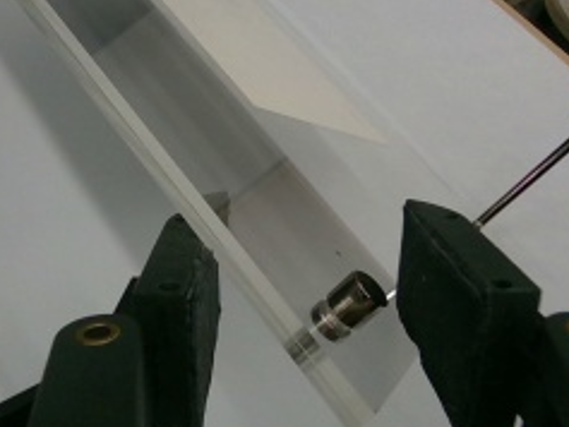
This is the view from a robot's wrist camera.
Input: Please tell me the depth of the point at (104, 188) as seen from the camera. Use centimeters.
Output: Roughly 23.1 cm.
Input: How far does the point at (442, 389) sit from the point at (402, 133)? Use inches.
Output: Estimated: 9.8 in.
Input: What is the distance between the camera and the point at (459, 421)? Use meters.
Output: I'd estimate 0.080 m.
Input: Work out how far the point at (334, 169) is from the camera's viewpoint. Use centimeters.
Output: Looks like 28.2 cm.
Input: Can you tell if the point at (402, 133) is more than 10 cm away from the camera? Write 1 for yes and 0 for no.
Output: 1
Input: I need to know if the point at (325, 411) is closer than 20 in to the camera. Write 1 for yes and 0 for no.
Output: 1
